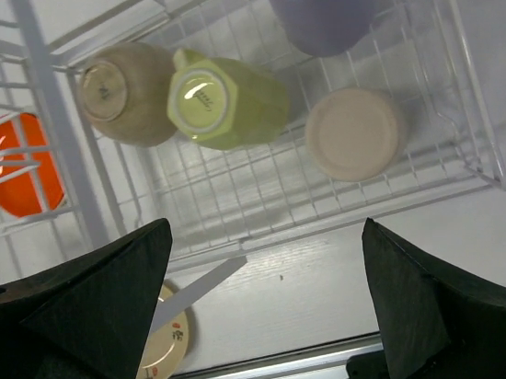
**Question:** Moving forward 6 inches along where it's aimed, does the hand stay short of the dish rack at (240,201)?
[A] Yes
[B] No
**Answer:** [A] Yes

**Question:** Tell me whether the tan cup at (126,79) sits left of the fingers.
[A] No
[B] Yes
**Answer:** [B] Yes

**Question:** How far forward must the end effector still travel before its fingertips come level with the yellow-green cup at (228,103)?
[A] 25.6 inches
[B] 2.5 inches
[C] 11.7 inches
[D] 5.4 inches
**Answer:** [D] 5.4 inches

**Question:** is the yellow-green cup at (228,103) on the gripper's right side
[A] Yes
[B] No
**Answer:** [B] No

